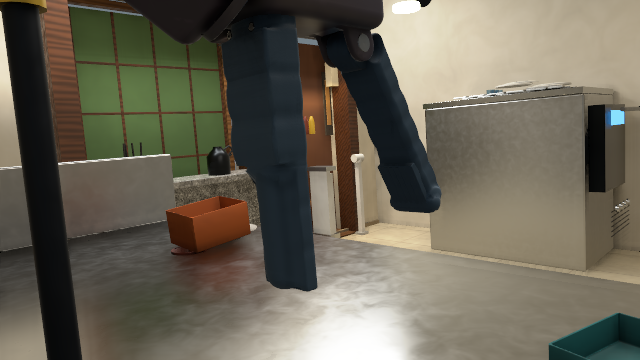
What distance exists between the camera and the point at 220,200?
5.642ft

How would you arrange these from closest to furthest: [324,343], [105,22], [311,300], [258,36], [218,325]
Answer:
[258,36] → [324,343] → [218,325] → [311,300] → [105,22]

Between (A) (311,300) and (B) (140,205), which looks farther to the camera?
(B) (140,205)

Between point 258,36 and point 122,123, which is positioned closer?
point 258,36

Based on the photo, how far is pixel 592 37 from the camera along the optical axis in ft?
13.960

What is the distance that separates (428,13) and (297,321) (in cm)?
523.0

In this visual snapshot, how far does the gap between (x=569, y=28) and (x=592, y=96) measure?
1.013 m

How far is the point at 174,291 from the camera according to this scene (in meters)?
1.131

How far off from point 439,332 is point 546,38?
14.998ft

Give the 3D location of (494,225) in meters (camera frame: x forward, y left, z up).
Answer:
(4.226, -1.616, -0.421)

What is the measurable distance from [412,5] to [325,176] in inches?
165.28

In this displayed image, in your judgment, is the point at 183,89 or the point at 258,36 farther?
the point at 183,89

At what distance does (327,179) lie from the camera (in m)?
5.155

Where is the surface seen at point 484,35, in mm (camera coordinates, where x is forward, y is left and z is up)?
(4975, -1794, 1576)

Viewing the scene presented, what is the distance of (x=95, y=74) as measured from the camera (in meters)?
3.897

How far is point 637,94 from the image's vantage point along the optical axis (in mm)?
4061

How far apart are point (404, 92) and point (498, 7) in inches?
57.01

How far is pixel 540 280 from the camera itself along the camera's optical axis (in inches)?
40.64

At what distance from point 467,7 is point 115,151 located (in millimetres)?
3968

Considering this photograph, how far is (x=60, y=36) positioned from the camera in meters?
3.372

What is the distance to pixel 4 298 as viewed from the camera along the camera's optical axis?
3.831 feet

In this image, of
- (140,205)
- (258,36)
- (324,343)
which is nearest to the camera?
(258,36)

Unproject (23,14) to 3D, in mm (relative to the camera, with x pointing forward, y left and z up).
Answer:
(486, 316, 176)
